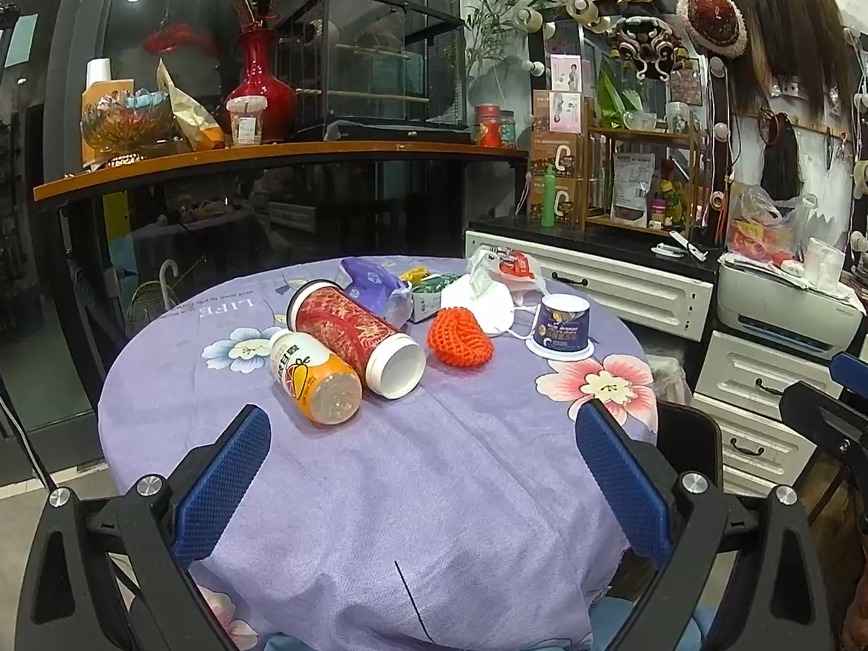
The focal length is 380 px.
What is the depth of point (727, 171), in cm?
81.2
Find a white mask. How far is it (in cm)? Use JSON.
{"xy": [484, 305], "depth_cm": 52.8}
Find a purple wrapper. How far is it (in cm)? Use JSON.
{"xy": [370, 280], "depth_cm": 53.1}
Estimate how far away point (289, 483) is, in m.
0.25
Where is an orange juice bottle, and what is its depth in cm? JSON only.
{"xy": [315, 376], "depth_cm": 30.5}
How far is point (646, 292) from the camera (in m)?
0.83
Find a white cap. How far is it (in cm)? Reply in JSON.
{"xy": [397, 369], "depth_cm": 35.7}
